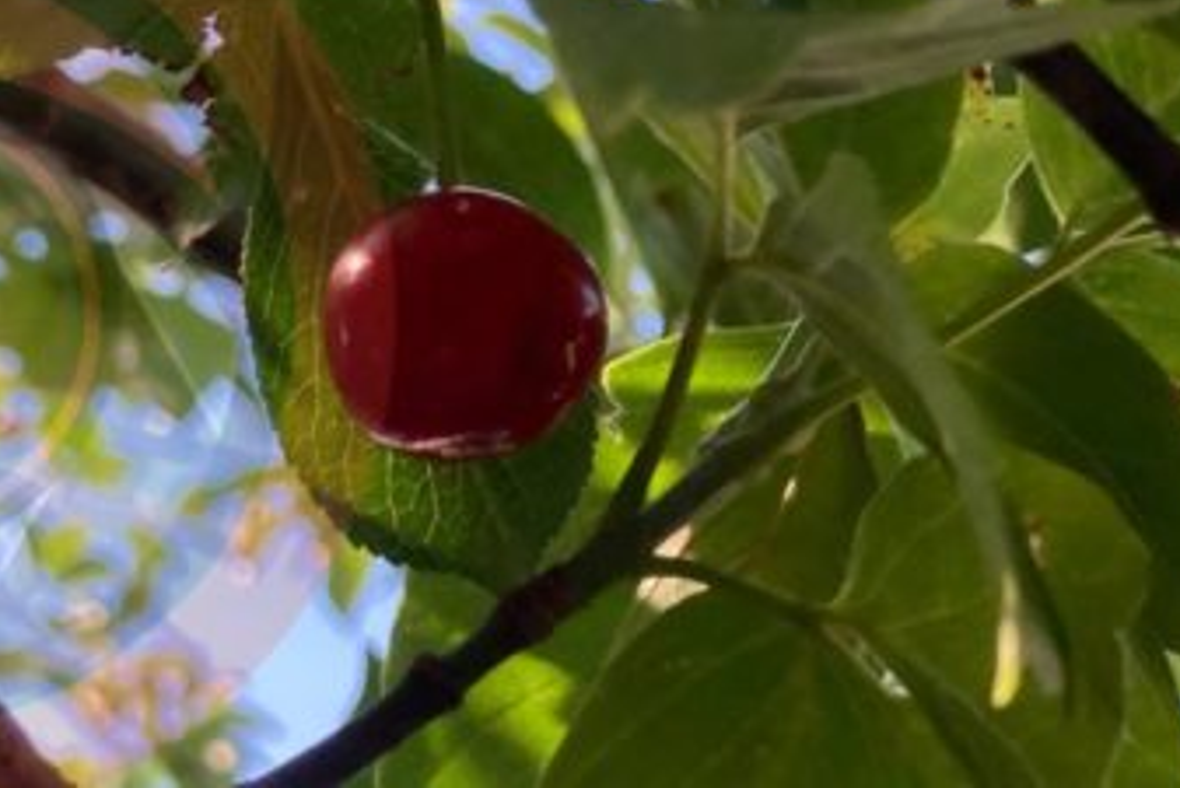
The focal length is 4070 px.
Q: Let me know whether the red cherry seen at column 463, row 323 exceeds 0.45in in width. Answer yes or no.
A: yes
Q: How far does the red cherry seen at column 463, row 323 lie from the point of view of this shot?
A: Along the camera's viewing axis, the red cherry seen at column 463, row 323 is 0.341m out.
